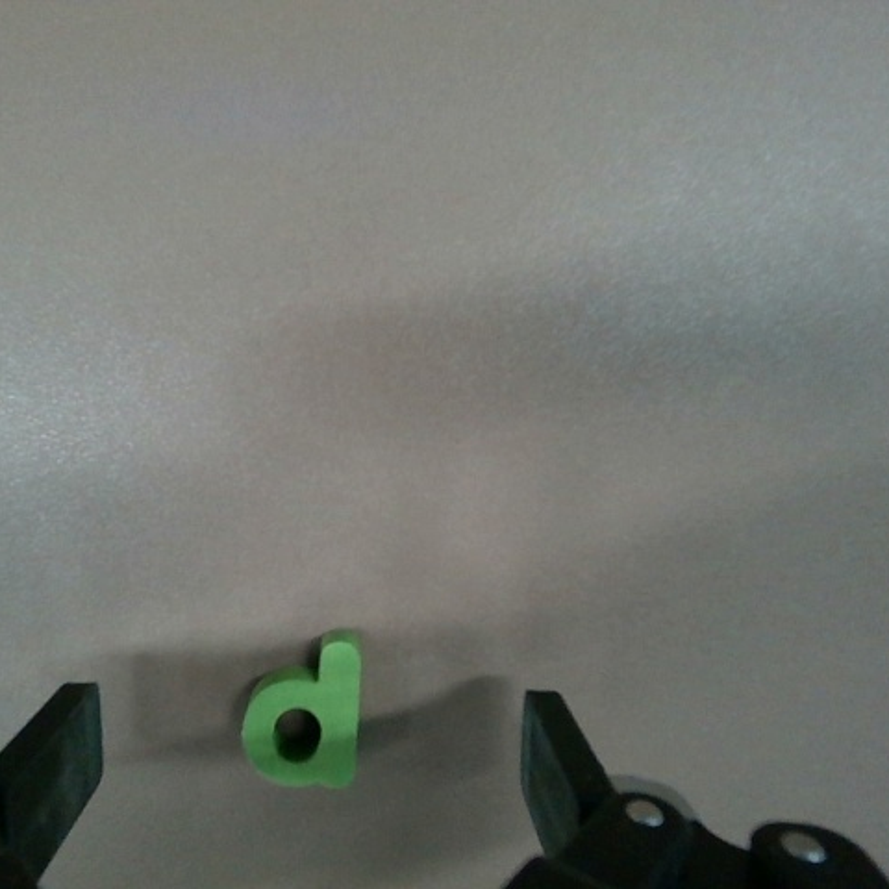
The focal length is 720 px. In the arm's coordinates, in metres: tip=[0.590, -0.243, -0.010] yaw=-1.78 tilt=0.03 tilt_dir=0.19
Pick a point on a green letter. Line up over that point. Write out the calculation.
Green letter: at (304, 749)
Spot straight below the gripper: (312, 723)
Offset right in the picture: about -0.001 m
Offset up in the picture: about -0.001 m
Picture right, in the arm's axes = (cos(yaw), sin(yaw)) = (cos(-1.78), sin(-1.78)) = (-0.208, -0.978)
Picture up, in the arm's axes = (-sin(yaw), cos(yaw)) = (0.978, -0.208)
Move = offset right * picture right + offset up * picture up = -0.001 * (-0.208, -0.978) + (-0.001) * (0.978, -0.208) = (-0.001, 0.001) m
Goal = tip + move = (0.590, -0.243) + (-0.001, 0.001) = (0.589, -0.242) m
Length of the move = sqrt((-0.001)^2 + 0.001^2) = 0.001 m
Lined up before the move (within 0.02 m)? 0.001 < 0.02, so yes
